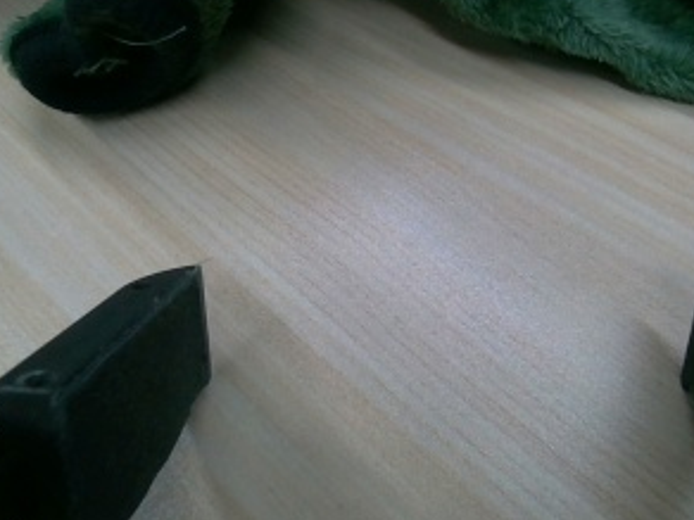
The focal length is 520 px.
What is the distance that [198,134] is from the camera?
0.130 metres

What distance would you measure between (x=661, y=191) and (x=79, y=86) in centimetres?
13.3

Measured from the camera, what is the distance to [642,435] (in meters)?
0.090

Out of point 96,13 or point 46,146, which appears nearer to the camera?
point 96,13

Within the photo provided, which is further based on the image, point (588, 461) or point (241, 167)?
point (241, 167)

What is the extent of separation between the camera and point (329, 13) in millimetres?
146

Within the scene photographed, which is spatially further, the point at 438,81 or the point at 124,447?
the point at 438,81

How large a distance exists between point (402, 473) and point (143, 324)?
0.052 m

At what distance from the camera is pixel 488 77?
0.131m

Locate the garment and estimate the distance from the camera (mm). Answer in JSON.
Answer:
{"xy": [652, 10], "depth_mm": 127}

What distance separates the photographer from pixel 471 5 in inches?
4.71

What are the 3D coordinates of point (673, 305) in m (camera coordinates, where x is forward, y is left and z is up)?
(0.100, -0.067, -0.009)

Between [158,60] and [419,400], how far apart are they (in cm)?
9.2

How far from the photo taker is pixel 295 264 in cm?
11.1

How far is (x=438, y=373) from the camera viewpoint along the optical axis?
0.098 m

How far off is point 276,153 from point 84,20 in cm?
4.6

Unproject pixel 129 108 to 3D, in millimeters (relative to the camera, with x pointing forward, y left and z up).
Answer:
(133, 54, 38)

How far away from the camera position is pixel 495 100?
0.417ft
